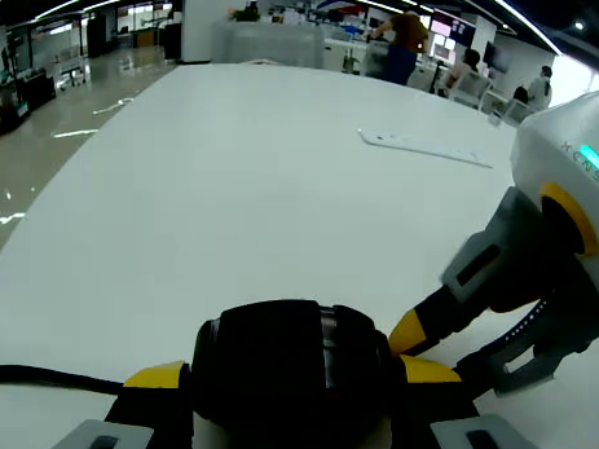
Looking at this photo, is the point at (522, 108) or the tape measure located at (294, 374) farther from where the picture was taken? The point at (522, 108) lies farther out.
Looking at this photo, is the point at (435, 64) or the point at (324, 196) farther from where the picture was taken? The point at (435, 64) lies farther out.
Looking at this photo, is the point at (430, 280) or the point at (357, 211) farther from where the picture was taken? The point at (357, 211) lies farther out.
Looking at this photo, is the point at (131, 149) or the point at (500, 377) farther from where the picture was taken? The point at (131, 149) lies farther out.
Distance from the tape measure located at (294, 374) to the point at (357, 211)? 21.6 cm or so.
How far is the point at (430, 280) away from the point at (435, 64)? It comes to 402.7 cm.
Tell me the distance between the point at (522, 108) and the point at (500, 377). Somewhere around 411.4 cm.
